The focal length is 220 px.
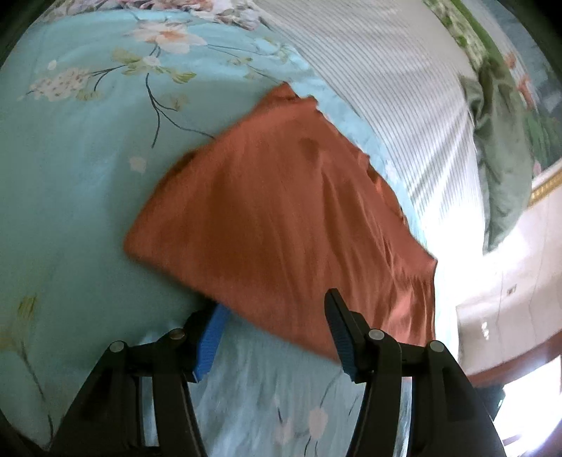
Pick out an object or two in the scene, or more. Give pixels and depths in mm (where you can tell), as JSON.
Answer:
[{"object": "rust-orange knit garment", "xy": [288, 210], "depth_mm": 156}, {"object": "green cloth", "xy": [502, 148]}, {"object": "light blue floral bedsheet", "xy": [77, 168]}]

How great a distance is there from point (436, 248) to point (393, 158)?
342mm

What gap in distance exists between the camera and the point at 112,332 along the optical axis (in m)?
0.068

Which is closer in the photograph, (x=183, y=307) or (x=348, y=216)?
(x=183, y=307)

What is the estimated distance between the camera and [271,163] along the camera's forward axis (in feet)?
0.535

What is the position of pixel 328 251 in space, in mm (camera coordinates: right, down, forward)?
(42, 12, 173)

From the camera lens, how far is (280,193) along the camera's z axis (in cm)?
15.7

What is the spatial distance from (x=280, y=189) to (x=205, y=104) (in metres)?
0.102

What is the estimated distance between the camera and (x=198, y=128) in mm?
143

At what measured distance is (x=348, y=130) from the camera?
1.113ft

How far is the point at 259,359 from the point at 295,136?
0.194m

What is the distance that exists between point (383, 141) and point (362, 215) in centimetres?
31.0

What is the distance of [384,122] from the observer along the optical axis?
387 millimetres

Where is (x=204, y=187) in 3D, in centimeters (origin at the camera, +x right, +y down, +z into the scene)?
(-4.1, -2.8, 11.8)

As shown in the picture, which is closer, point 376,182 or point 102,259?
point 102,259

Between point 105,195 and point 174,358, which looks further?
point 105,195

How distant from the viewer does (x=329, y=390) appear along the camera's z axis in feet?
0.457

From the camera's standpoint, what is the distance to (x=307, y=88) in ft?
0.959
